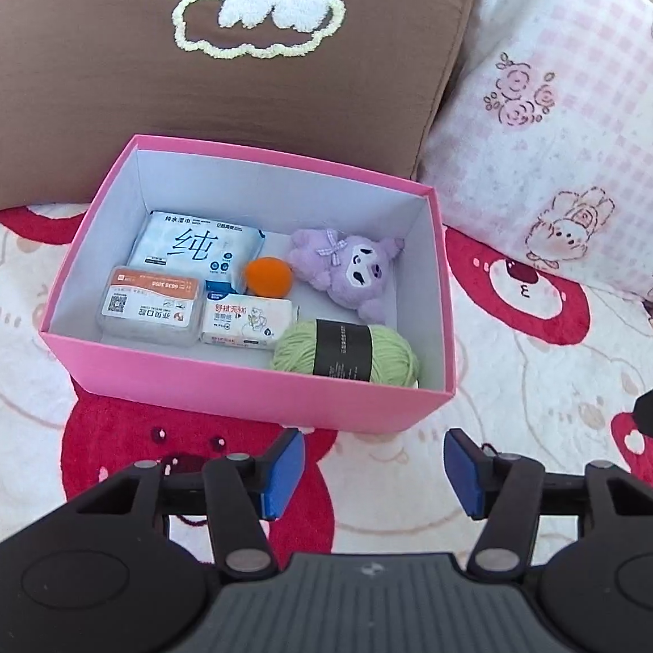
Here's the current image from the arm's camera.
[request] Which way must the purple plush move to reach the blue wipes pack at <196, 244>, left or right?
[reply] Left
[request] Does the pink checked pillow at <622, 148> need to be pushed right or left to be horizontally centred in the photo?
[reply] Left
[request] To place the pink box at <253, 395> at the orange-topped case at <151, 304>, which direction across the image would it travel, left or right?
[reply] Left
